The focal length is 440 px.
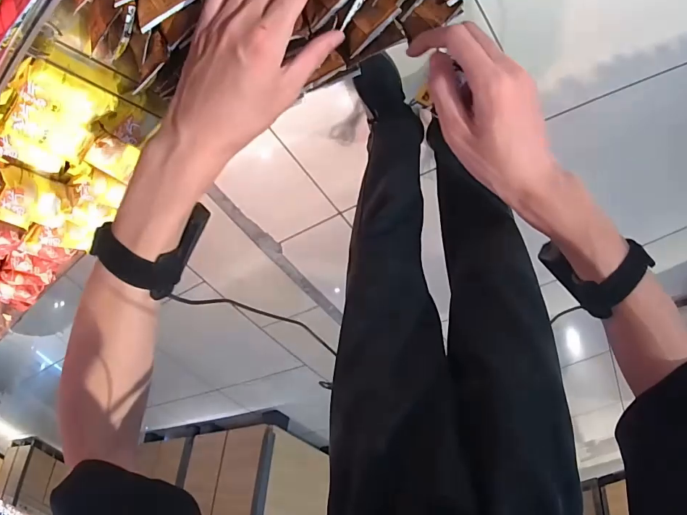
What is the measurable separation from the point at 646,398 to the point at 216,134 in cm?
38.4

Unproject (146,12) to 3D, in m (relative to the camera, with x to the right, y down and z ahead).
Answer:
(-0.157, -0.188, 0.281)

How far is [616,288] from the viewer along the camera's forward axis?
0.277 metres

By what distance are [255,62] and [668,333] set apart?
0.349m

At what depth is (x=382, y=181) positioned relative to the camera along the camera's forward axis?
0.874 m

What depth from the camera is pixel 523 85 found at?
26.1 cm

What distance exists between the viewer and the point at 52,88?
0.309 m

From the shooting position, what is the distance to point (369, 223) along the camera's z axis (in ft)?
2.590

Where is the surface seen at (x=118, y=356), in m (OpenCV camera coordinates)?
(-0.157, 0.068, 0.273)

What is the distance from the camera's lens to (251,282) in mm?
1571

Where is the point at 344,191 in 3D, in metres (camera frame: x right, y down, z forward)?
(0.001, -0.187, 1.251)

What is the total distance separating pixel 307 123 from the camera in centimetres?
110.8

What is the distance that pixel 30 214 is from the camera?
40.0 cm

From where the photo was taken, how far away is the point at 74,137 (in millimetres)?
372

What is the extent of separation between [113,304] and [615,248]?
35.4 cm
